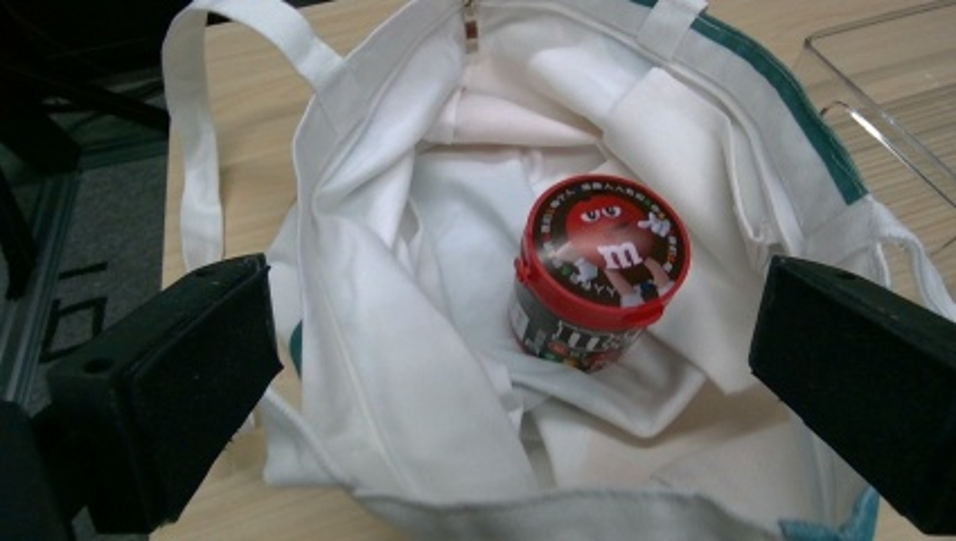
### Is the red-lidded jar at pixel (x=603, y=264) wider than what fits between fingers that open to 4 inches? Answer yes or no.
No

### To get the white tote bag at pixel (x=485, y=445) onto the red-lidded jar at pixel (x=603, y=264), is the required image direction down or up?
Up

